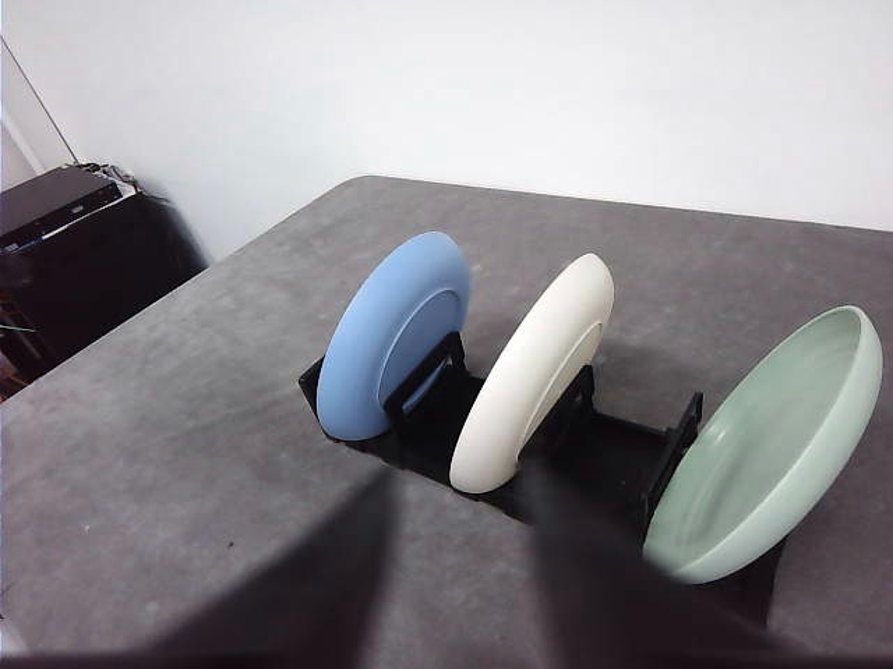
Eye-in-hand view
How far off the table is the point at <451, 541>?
0 millimetres.
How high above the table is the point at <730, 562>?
96 millimetres.
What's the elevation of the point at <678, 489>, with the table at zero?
16 millimetres.
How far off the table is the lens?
415 millimetres.
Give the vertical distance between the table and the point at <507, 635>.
0 millimetres.
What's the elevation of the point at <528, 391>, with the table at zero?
142 millimetres.
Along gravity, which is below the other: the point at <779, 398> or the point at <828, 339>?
The point at <779, 398>.
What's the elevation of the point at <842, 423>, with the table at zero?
165 millimetres.
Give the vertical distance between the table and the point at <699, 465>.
21 millimetres.
